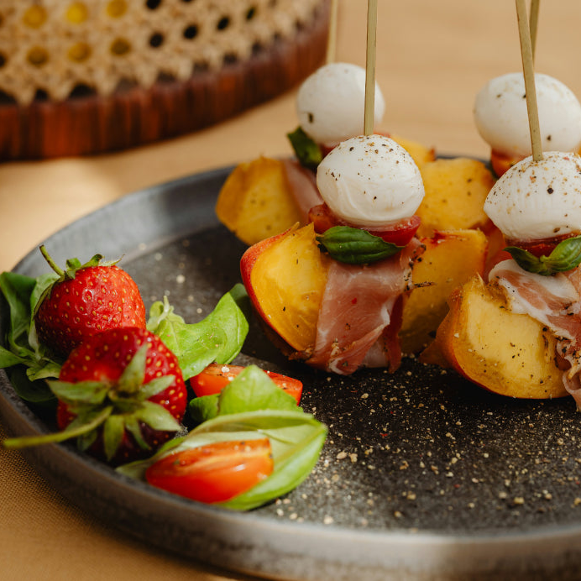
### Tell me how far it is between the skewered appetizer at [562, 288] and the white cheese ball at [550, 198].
2.5 cm

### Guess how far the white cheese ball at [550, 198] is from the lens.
28.6 cm

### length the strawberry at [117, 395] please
4.0 cm

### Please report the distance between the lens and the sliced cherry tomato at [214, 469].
26.1 cm

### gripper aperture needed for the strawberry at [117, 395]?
2.8 cm

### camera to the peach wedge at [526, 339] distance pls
30.0 cm

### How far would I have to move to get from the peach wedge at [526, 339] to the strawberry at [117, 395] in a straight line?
10.2 cm

